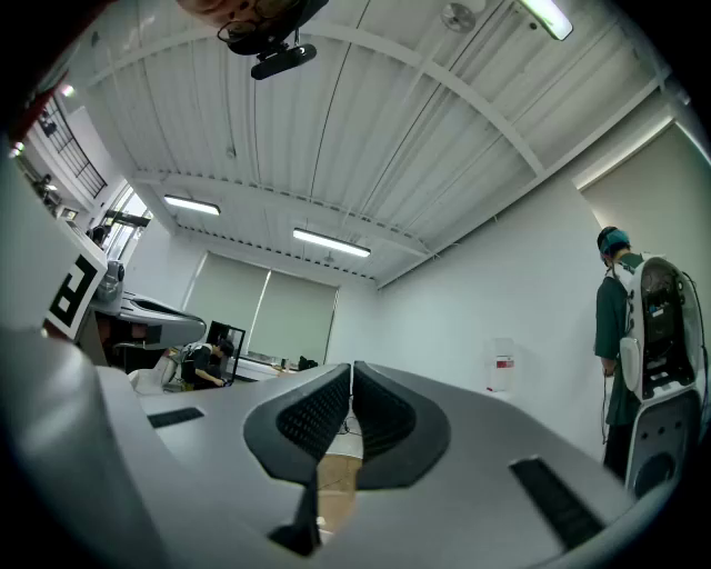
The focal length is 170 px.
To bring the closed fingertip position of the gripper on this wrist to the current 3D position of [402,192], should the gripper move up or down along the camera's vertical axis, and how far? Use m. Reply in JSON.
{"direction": "up", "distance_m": 1.112}

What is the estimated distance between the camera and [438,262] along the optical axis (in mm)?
2487

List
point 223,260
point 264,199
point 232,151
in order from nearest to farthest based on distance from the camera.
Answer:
1. point 232,151
2. point 264,199
3. point 223,260

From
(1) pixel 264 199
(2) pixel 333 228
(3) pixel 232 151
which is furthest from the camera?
(2) pixel 333 228

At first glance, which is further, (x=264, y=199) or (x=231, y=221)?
(x=231, y=221)

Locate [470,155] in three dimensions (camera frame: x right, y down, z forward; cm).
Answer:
(108.1, -121.3, 117.8)

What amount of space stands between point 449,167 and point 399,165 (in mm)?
508

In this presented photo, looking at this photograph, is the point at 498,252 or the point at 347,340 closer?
the point at 498,252

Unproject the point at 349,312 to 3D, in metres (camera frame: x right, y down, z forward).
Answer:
(-0.153, 0.688, 3.873)

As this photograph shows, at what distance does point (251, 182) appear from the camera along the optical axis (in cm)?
187.3

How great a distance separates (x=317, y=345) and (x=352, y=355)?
831 millimetres

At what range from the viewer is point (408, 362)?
2507 mm

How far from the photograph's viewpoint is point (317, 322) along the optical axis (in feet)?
12.358

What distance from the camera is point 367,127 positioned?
117.1 cm

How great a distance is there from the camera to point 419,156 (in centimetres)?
134.1

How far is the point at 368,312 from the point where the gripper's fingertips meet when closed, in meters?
3.943

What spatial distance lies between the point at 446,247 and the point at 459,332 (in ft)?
4.013

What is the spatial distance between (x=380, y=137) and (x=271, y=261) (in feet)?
10.988

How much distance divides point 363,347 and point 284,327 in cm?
183.3

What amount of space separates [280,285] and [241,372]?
2076mm

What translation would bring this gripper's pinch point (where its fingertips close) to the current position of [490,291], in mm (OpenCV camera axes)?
(1492, 40, 1465)

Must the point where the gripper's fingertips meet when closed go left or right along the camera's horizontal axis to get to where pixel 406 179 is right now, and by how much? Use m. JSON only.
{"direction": "right", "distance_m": 0.550}

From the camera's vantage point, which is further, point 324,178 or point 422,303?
point 422,303

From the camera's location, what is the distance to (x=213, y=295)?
124.98 inches

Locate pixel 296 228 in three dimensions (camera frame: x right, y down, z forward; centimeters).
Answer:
(-82.4, -75.7, 218.7)

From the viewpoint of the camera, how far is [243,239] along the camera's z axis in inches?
130.04

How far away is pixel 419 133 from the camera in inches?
44.88
